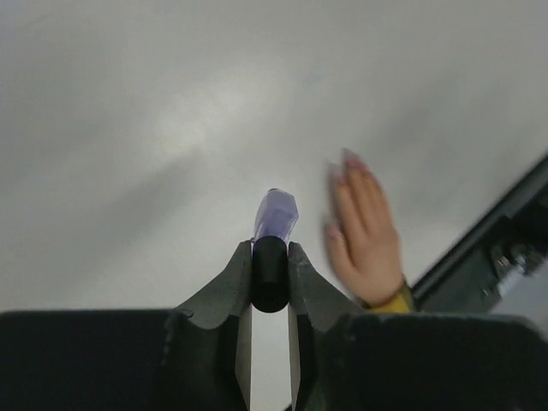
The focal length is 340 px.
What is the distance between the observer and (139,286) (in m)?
0.293

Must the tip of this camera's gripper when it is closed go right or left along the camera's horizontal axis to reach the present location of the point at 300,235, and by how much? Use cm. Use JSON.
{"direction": "right", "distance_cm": 2.8}

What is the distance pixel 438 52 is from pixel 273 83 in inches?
8.10

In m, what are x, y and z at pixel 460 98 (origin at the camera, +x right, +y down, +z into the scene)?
(0.221, -0.135, 0.399)

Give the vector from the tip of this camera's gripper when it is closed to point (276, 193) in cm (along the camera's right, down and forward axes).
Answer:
(0.2, -2.7, 3.1)

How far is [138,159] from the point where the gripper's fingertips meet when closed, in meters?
0.171

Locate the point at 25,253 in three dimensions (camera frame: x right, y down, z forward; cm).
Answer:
(-18.9, 3.2, 25.0)

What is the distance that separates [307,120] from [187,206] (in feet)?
0.455

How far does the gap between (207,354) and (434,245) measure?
45.2cm

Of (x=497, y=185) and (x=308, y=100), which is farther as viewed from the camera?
(x=497, y=185)

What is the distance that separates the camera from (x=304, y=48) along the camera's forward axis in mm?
304

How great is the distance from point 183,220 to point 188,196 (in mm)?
22

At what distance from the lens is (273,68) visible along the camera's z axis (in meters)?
0.296

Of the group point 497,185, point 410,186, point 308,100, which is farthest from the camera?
point 497,185

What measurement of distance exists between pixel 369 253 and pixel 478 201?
21.2 centimetres

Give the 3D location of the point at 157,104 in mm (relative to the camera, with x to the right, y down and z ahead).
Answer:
(-93, -84, 264)

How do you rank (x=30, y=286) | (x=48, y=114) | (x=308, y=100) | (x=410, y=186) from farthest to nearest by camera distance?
(x=410, y=186) → (x=308, y=100) → (x=30, y=286) → (x=48, y=114)

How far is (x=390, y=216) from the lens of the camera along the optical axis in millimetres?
371

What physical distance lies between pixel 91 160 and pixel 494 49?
462 millimetres

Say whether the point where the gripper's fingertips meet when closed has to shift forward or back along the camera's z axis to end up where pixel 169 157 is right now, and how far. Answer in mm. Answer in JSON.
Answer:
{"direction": "forward", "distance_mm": 128}

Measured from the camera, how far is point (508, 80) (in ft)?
1.404

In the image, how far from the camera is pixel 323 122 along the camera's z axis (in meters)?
0.330

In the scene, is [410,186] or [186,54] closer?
[186,54]

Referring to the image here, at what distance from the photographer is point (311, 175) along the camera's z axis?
0.339 meters

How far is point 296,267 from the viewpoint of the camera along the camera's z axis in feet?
0.363

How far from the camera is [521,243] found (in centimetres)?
52.6
